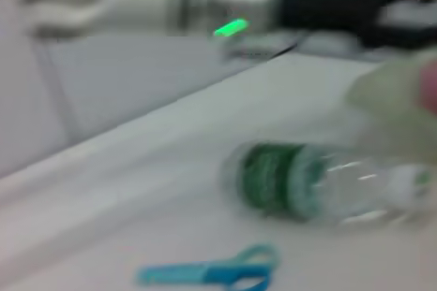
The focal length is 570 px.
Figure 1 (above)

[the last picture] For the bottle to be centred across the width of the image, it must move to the left.
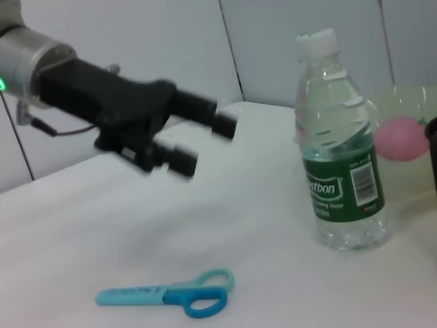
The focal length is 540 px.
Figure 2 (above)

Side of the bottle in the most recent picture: right.
